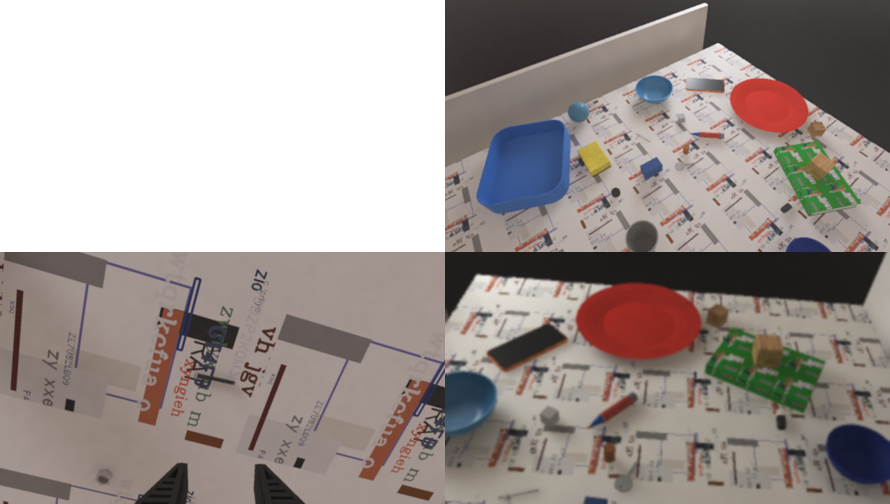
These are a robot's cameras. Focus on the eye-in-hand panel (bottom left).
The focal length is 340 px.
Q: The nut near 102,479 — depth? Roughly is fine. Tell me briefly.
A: I'd estimate 23 centimeters.
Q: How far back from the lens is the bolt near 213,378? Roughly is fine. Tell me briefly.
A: Roughly 20 centimeters.
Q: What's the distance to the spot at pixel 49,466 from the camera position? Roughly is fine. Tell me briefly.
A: 22 centimeters or so.
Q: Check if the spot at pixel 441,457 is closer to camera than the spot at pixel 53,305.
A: No.
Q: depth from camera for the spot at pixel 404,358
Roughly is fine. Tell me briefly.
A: Approximately 20 centimeters.
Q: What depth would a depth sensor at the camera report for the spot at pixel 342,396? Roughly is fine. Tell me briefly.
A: The spot at pixel 342,396 sits about 21 centimeters away.
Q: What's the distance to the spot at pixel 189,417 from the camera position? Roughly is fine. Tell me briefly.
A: That's 21 centimeters.
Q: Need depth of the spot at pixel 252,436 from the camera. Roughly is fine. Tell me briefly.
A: Around 22 centimeters.
